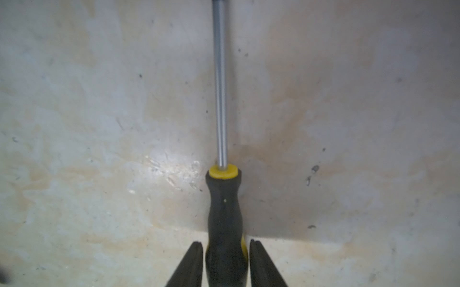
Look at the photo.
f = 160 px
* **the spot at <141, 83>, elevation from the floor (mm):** 0
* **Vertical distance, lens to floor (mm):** 79
